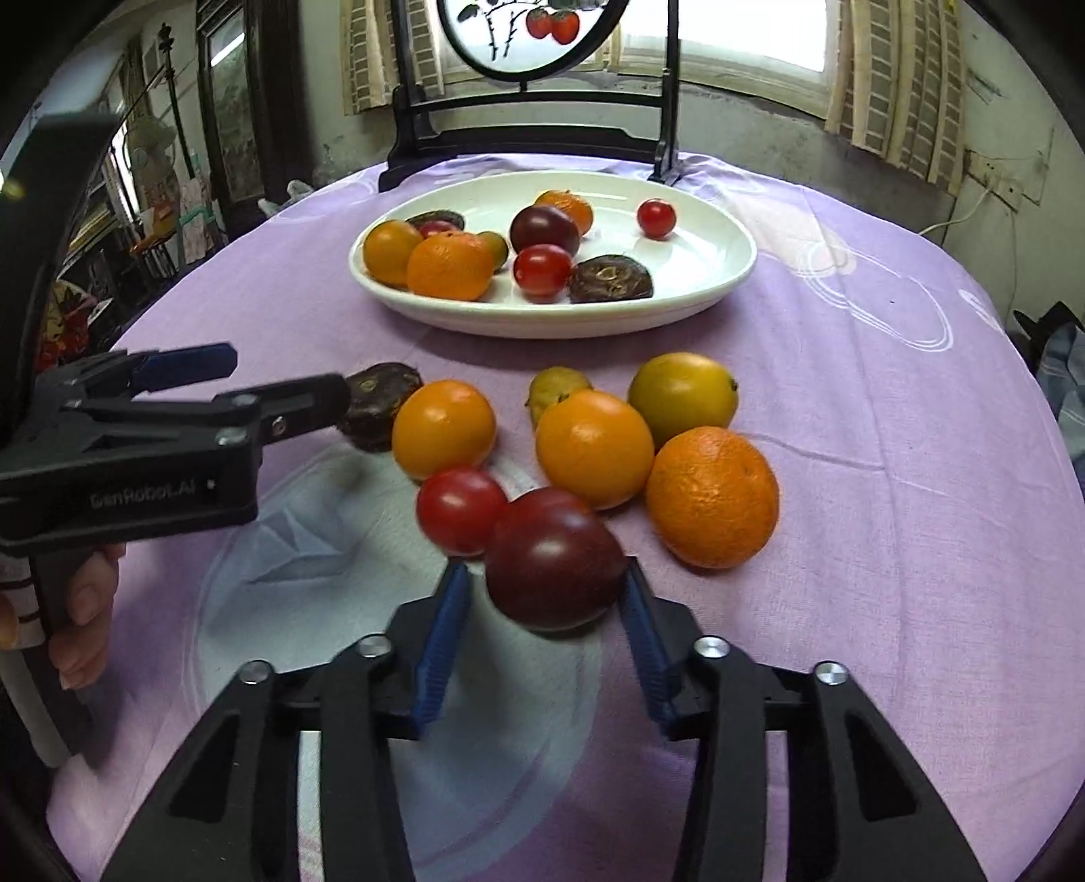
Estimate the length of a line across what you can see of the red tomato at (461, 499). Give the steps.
True size ≈ 2.6 cm
Edges: (438, 546), (477, 469)
Size in the image = √((477 − 438)² + (546 − 469)²) = 86 px
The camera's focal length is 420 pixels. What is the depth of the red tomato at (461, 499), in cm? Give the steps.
Distance from the camera = focal length × true size / size in the image = 420 × 2.6 / 86 = 12.7 cm
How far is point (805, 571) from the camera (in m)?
0.123
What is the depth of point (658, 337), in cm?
19.8
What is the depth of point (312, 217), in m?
0.363
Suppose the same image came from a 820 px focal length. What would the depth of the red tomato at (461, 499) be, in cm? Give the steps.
Distance from the camera = focal length × true size / size in the image = 820 × 2.6 / 86 = 24.8 cm
